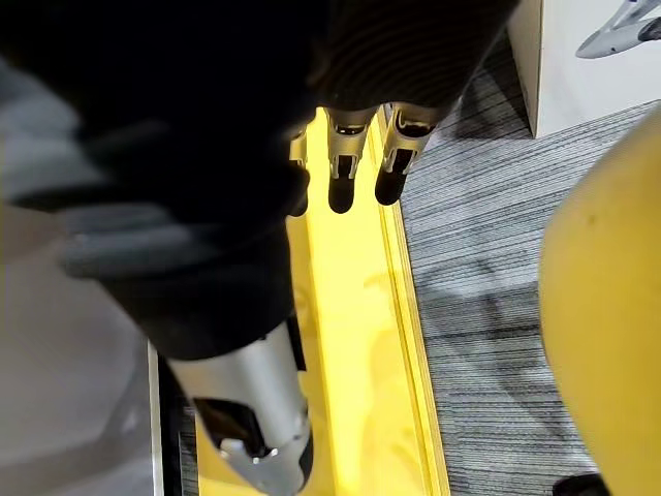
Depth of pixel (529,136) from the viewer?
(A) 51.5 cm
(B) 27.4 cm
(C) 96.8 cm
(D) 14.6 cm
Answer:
(A) 51.5 cm
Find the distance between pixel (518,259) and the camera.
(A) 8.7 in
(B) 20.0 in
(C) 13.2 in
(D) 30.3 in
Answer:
(B) 20.0 in
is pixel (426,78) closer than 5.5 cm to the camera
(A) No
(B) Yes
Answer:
(A) No
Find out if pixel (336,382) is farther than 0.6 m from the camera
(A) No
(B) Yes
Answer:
(A) No
